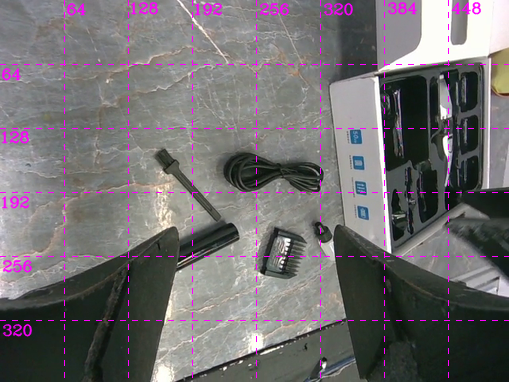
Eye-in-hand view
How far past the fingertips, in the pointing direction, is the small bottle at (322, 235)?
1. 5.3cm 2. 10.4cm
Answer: 2
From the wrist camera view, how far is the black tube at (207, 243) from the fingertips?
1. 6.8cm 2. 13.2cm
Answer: 2
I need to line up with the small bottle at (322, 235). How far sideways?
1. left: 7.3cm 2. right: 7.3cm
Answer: 2
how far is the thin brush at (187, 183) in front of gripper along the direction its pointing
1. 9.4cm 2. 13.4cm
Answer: 1
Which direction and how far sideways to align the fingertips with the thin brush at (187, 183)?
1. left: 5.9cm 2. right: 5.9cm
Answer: 1
